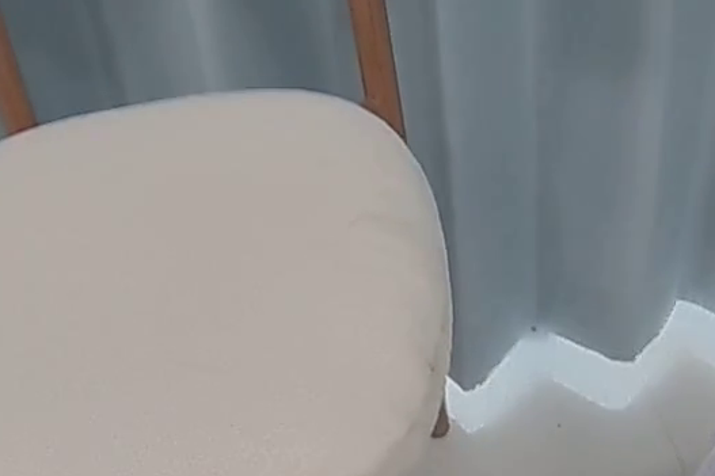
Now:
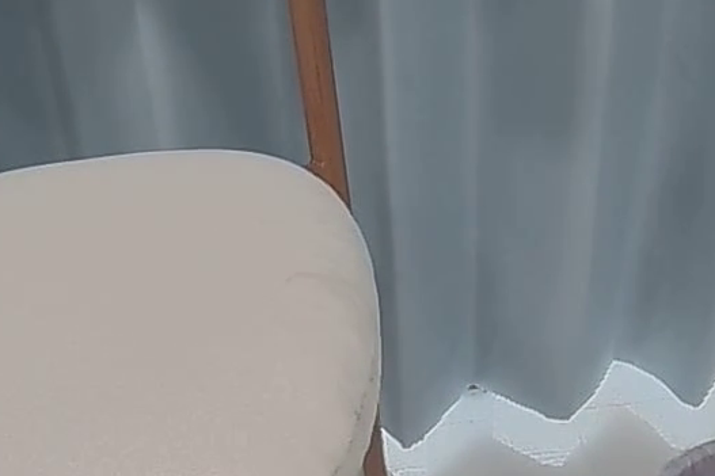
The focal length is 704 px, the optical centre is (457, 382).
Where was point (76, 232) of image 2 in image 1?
[125, 182]
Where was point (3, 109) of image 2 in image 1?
[44, 58]
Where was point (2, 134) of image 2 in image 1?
[44, 85]
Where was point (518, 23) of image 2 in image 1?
out of view
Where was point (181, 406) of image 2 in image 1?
[243, 362]
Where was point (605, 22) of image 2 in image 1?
out of view
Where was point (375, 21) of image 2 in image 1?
out of view
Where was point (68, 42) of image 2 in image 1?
out of view
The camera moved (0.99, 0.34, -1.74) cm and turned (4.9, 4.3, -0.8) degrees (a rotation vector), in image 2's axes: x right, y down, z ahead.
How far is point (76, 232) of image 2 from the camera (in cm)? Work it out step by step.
In image 1: (125, 182)
Lens distortion: too large to triangulate
Depth by eye: about 37.0 cm
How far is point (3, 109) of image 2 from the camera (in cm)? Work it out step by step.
In image 1: (44, 58)
Lens distortion: too large to triangulate
Depth by eye: about 56.3 cm
